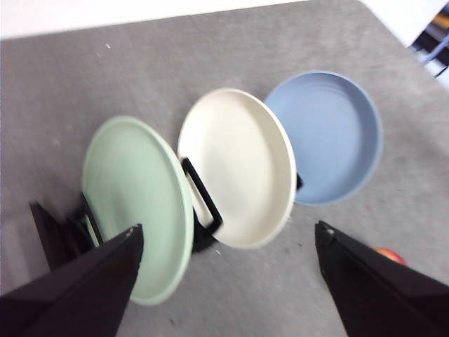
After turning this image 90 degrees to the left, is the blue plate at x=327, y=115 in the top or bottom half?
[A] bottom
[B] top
B
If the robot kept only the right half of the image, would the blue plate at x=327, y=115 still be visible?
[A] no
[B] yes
B
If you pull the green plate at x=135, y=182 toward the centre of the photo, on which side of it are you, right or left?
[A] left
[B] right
B
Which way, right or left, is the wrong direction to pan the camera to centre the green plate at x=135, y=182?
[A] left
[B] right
B
